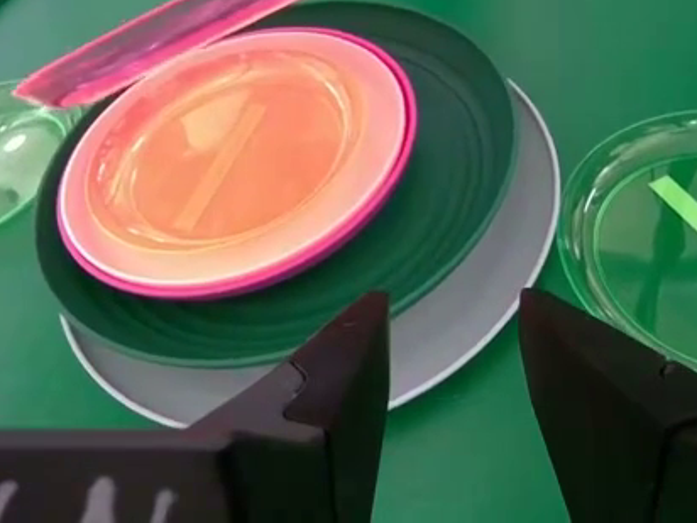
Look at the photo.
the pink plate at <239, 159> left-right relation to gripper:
Left.
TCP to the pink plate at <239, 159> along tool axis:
0.201 m.
